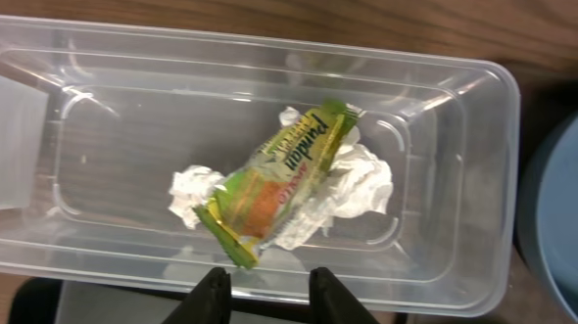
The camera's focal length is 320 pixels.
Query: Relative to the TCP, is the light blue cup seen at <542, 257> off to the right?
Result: Yes.
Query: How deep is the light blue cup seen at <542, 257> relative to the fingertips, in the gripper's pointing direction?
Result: 3.7 in.
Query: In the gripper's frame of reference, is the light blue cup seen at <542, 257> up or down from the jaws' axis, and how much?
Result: Down: 2.9 in.
